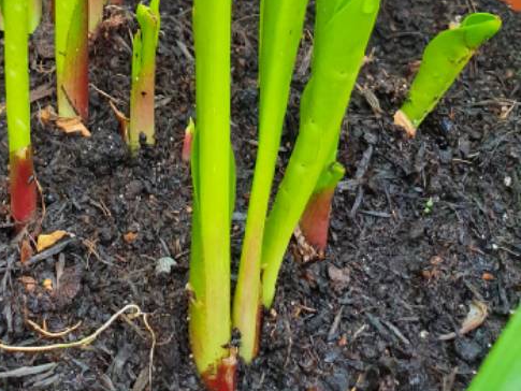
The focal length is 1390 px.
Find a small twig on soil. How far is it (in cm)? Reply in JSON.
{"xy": [41, 348], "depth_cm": 46.5}
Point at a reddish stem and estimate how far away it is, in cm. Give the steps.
Location: (22, 185)
Edges: (20, 149), (24, 223)
Apparent size = √((24 − 20)² + (223 − 149)²) = 74 px
Real size ≈ 2.7 cm
Distance = focal length × real size / apparent size = 1390 × 2.7 / 74 = 50.7 cm
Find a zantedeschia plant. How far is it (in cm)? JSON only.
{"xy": [16, 57], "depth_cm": 45.7}
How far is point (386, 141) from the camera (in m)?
0.55
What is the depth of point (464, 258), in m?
0.51
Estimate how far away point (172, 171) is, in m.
0.54
